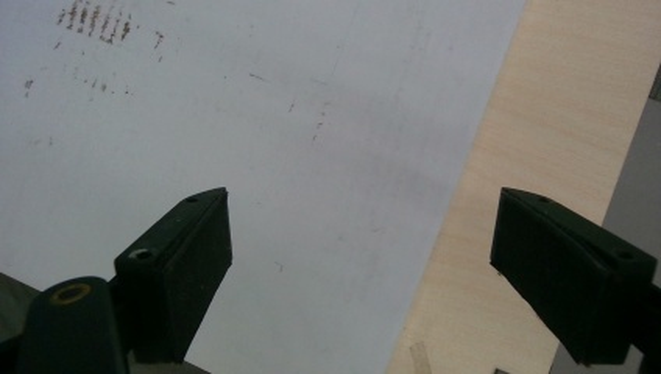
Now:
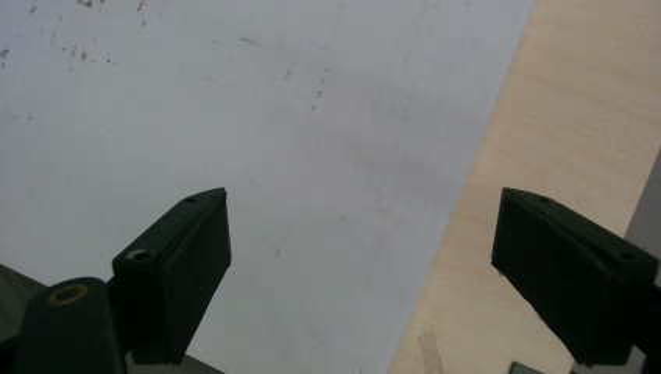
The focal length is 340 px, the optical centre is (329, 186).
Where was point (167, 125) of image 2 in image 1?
[180, 151]
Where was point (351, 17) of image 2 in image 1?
[348, 58]
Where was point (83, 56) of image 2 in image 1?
[103, 88]
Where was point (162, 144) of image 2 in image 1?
[175, 168]
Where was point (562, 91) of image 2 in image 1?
[533, 124]
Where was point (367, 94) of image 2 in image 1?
[362, 125]
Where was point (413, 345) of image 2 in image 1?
[405, 354]
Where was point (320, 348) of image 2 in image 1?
[320, 357]
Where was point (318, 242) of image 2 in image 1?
[318, 259]
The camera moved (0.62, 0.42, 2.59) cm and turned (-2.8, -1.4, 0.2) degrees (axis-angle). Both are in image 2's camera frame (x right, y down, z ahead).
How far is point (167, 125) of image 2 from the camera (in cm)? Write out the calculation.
Match in image 1: (180, 151)
Lens distortion: small
Without the rotation = (180, 151) rotated by (2.8, 1.4, -0.2) degrees = (189, 135)
Shift in x = 189 - 167 = 22 px
Pixels from centre = 189 - 329 = -140 px
Depth = (focal length * move right - pixels from centre * move ahead) / shift = (340 * 0.62 - (-140) * 2.59) / 22 = (210.8 - (-362.6)) / 22 = 573.4 / 22 = 26.1 cm
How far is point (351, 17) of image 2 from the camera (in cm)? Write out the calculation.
Match in image 1: (348, 58)
Lens distortion: small
Without the rotation = (348, 58) rotated by (2.8, 1.4, -0.2) degrees = (356, 38)
Shift in y = 38 - 17 = 21 px
Pixels from centre = 38 - 186 = -148 px
Depth = (focal length * move down - pixels from centre * move ahead) / shift = (340 * 0.42 - (-148) * 2.59) / 21 = (142.8 - (-383.32)) / 21 = 526.12 / 21 = 25.1 cm
